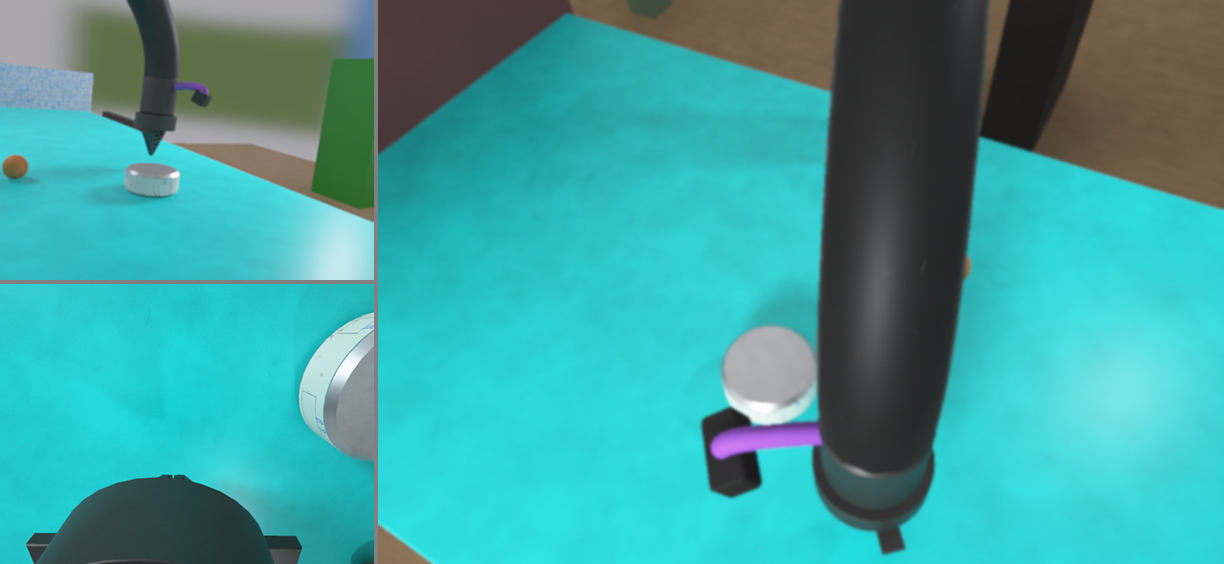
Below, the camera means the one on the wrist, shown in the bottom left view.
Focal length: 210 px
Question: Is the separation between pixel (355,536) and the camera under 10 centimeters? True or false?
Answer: false

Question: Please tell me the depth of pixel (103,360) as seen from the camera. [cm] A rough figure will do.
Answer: 13 centimeters

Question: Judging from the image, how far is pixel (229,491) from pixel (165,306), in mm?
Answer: 145 millimeters

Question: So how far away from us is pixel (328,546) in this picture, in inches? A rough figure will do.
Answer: 8 inches

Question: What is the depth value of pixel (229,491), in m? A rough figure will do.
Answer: 0.17 meters

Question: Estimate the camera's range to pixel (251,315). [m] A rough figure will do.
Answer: 0.12 meters

